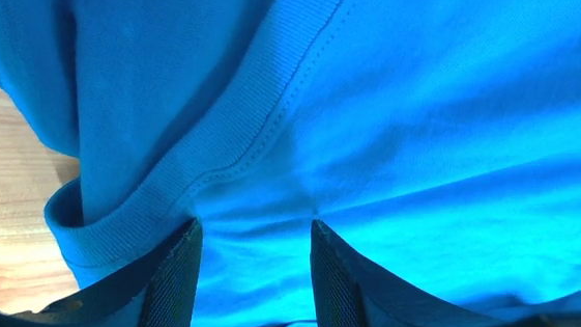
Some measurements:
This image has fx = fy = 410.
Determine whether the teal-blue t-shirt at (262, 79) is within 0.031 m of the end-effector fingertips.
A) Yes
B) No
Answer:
B
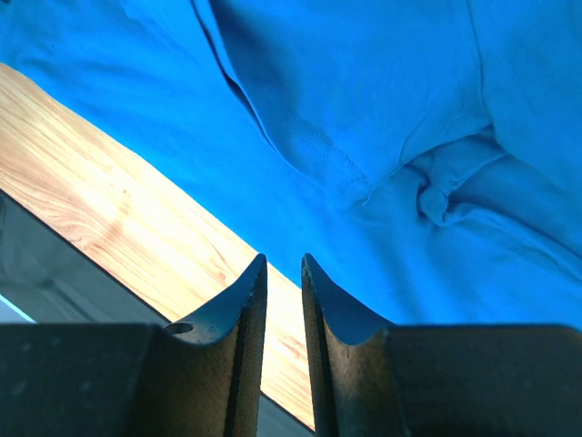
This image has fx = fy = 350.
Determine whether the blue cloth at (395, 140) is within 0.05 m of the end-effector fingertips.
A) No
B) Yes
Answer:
A
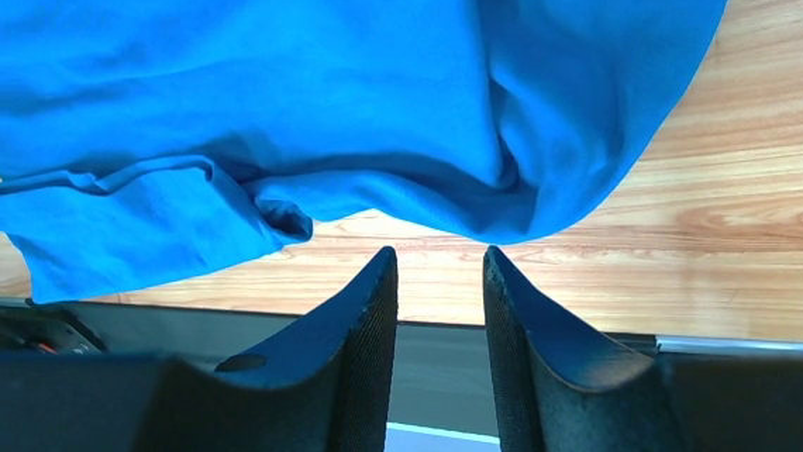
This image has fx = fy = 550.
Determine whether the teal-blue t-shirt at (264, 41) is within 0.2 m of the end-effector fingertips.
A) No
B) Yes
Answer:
B
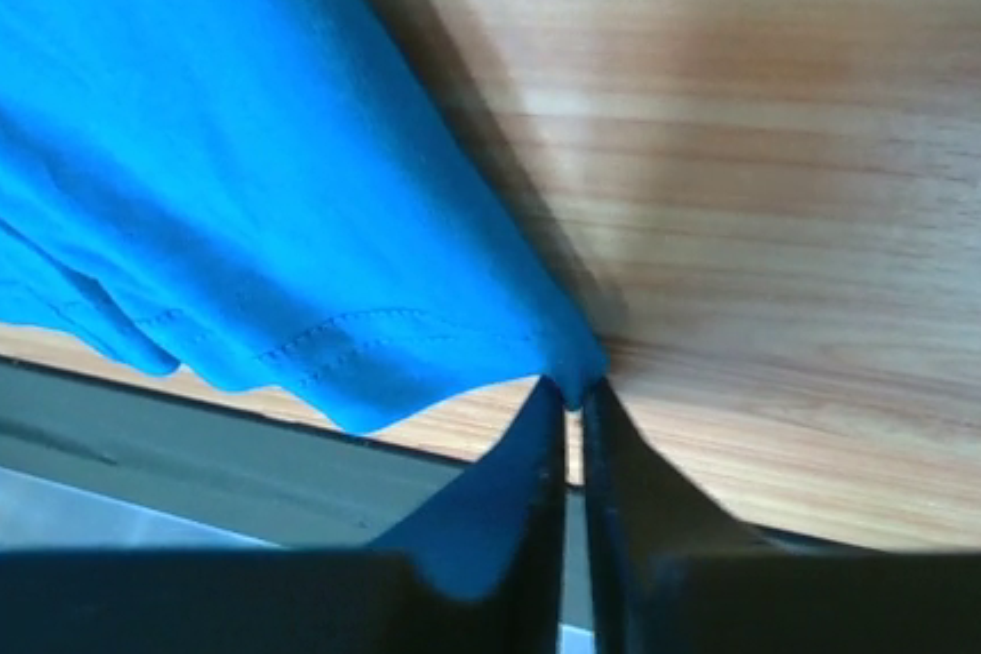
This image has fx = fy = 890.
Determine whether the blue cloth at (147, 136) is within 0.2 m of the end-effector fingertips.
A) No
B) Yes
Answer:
B
